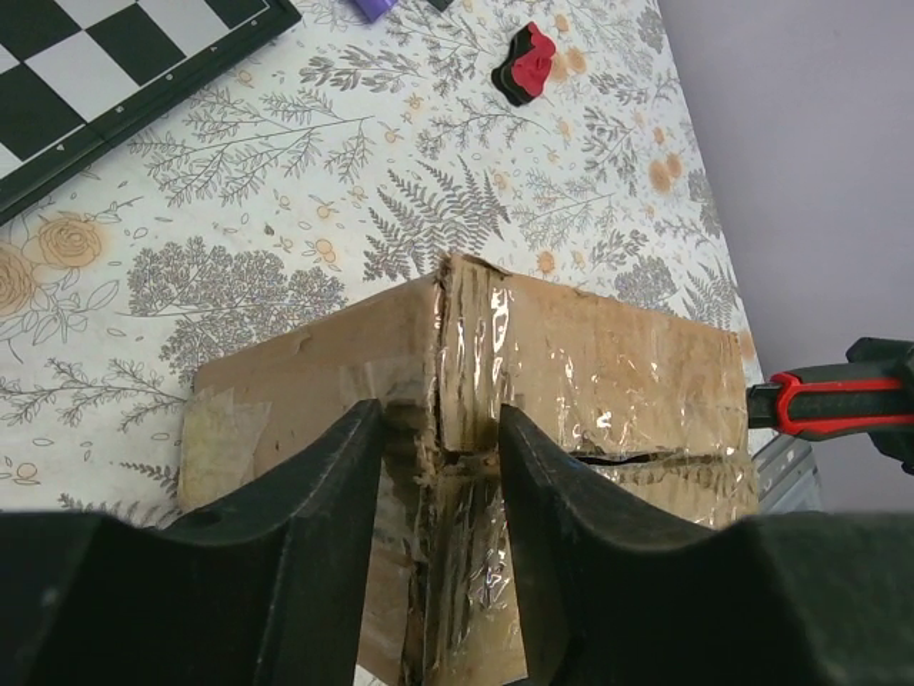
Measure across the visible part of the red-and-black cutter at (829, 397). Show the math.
Real span ≈ 3.2 cm
Edges: (826, 366), (833, 436)
Span in pixels = sqrt((833 - 826)^2 + (436 - 366)^2) = 70 px
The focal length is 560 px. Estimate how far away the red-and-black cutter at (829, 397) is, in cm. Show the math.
Distance from the camera = focal length * real span / span in pixels = 560 * 3.2 / 70 = 25.6 cm
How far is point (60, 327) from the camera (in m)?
0.277
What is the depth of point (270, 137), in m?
0.358
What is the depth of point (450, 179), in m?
0.443
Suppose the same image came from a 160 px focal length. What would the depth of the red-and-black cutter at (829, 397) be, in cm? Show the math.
Distance from the camera = focal length * real span / span in pixels = 160 * 3.2 / 70 = 7.3 cm
